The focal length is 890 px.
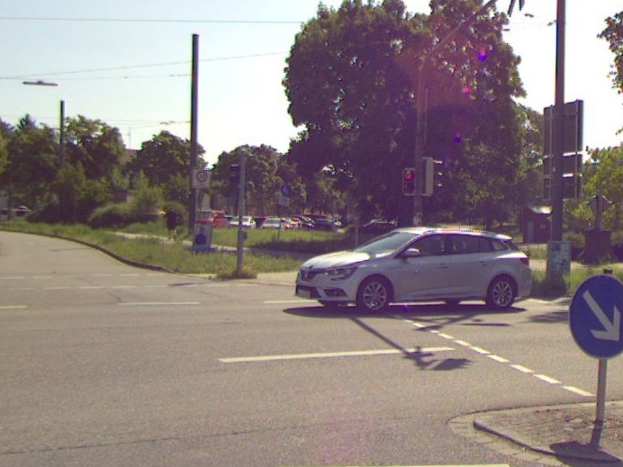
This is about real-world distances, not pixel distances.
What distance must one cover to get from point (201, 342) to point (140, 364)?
65.0 inches

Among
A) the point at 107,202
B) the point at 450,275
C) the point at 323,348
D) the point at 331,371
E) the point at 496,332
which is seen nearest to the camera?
the point at 331,371

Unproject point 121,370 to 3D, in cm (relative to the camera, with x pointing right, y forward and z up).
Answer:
(-169, 839, -120)

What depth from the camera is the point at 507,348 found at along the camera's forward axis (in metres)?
10.1

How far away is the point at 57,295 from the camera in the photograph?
1574 cm

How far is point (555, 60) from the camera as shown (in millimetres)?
23506

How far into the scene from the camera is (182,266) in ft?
79.6

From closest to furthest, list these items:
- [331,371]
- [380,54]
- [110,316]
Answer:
1. [331,371]
2. [110,316]
3. [380,54]

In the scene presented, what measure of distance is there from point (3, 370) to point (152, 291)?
8745 millimetres

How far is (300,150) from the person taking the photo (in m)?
41.8

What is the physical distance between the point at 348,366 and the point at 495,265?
26.4 ft

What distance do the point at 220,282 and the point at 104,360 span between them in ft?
34.9

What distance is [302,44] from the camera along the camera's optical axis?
4108cm

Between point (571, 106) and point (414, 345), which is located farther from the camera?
point (571, 106)

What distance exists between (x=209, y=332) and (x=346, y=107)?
33.1 meters

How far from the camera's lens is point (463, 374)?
796 centimetres

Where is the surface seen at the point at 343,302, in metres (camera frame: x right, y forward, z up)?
(0.59, 15.35, -1.14)

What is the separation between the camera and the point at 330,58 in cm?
4084

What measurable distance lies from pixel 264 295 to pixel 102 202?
58049 millimetres

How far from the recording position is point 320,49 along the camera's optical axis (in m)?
41.5

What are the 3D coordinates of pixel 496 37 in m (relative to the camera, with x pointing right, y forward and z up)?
(9.25, 43.31, 9.42)

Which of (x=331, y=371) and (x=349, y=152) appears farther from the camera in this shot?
(x=349, y=152)

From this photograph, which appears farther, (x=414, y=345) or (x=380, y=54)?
(x=380, y=54)
